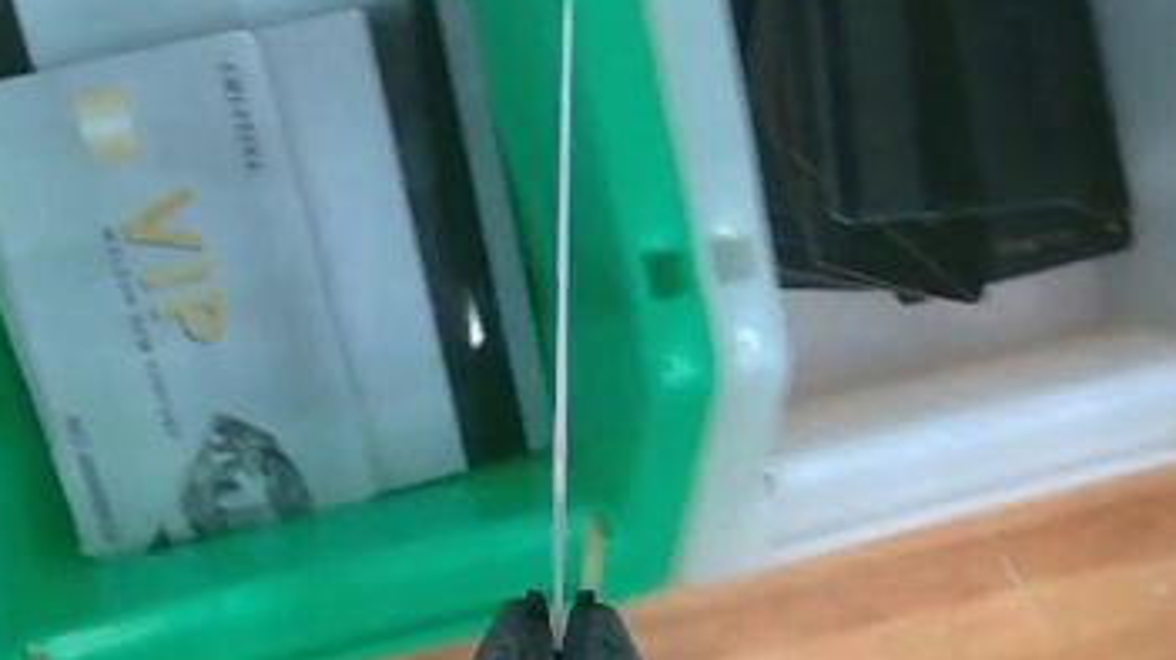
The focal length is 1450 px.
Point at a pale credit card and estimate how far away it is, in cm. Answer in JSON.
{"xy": [118, 155], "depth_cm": 24.1}
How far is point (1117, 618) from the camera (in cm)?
31.5
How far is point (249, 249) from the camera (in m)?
0.250
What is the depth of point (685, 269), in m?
0.207
